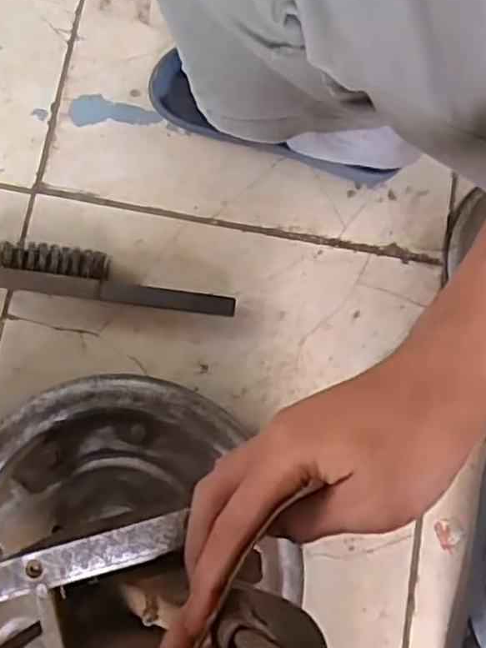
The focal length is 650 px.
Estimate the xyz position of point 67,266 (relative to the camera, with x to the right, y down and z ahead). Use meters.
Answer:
(-0.160, -0.052, 0.578)

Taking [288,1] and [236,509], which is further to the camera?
[236,509]

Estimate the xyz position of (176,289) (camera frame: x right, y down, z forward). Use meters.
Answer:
(-0.063, -0.033, 0.606)

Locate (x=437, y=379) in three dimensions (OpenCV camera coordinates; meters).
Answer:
(0.078, 0.021, 0.280)

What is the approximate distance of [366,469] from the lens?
0.896 ft

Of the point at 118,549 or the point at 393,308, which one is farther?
the point at 393,308

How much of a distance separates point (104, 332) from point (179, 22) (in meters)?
0.32

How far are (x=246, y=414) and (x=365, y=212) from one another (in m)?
0.22

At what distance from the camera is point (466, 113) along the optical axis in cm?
32.7

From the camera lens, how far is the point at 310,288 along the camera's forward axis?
62.3 cm

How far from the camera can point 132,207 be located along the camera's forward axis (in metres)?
0.62

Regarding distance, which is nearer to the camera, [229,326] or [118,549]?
[118,549]

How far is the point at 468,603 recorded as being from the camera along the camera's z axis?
1.975 feet

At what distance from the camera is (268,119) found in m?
0.46

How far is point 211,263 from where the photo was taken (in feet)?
2.02

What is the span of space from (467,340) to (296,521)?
10.3 centimetres

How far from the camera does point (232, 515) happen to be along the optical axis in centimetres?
29.2

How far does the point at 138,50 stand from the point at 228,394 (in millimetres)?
351

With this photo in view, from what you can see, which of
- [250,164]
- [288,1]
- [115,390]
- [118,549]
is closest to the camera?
[288,1]

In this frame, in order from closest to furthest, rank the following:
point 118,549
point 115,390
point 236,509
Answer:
point 236,509 < point 118,549 < point 115,390

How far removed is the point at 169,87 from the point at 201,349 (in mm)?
247

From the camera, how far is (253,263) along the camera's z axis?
620mm

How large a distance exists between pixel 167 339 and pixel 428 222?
0.902 feet
